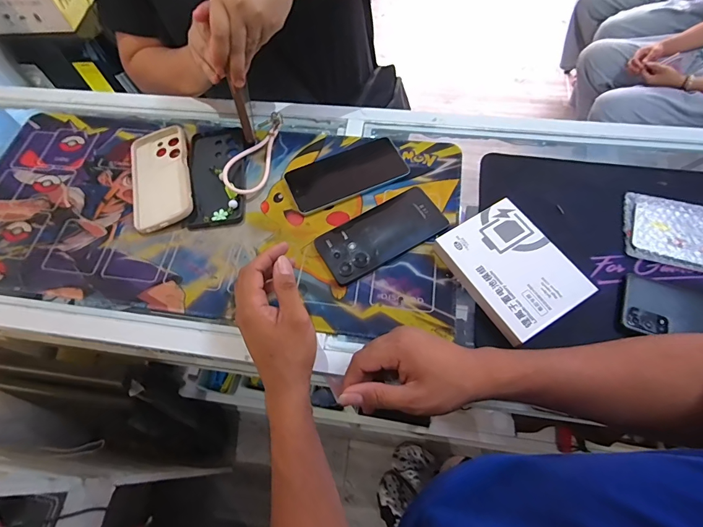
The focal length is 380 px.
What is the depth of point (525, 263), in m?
0.429
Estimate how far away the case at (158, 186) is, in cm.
53.1
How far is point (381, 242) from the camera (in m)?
0.474
